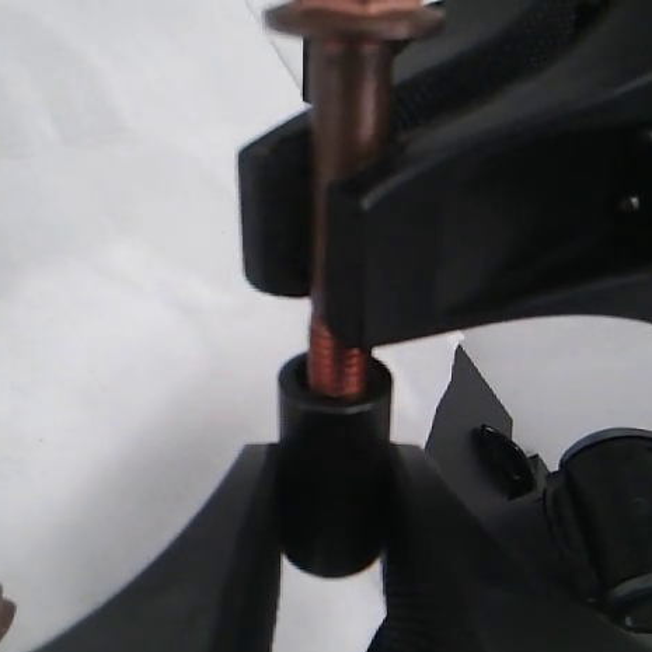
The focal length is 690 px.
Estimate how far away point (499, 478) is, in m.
0.59
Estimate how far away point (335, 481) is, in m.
0.10
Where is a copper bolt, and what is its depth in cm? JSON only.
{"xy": [348, 115], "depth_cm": 7.9}
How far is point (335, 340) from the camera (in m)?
0.10
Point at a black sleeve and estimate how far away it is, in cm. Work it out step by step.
Location: (333, 470)
Endpoints: (275, 466), (390, 466)
Span in pixels = 390 − 275 = 115 px
Actual span ≈ 1.7 cm
Depth = focal length × actual span / span in pixels = 690 × 1.7 / 115 = 10.2 cm
